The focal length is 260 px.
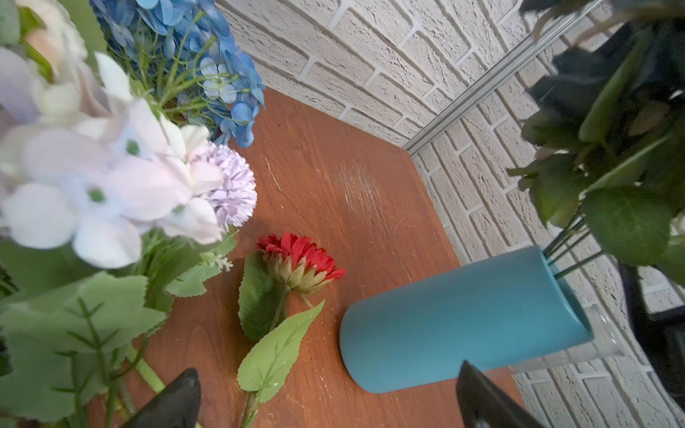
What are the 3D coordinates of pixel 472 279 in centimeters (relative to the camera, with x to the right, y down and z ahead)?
(11.0, 5.3, 22.5)

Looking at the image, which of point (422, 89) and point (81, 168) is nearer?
point (81, 168)

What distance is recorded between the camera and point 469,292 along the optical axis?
0.220 meters

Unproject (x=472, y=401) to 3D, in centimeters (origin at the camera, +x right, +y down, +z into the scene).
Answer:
(4.2, 5.7, 8.3)

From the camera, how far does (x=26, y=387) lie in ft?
0.307

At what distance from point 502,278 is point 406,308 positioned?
88 millimetres

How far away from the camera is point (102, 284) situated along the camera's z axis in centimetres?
8.3

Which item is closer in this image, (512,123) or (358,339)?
(358,339)

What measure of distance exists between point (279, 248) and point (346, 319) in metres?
0.124

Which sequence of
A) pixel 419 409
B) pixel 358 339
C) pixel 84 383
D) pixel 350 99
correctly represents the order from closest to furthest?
1. pixel 84 383
2. pixel 358 339
3. pixel 419 409
4. pixel 350 99

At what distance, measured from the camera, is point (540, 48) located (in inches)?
24.53

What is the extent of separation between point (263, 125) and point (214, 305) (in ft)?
0.881

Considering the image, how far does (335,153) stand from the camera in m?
0.509

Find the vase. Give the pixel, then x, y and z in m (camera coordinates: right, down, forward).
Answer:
[459,322], at (0.097, 0.085, 0.217)

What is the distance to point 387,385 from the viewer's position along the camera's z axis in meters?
0.265

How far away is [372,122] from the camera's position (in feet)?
2.255

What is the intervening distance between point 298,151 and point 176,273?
0.334 meters

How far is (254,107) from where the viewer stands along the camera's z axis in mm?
290
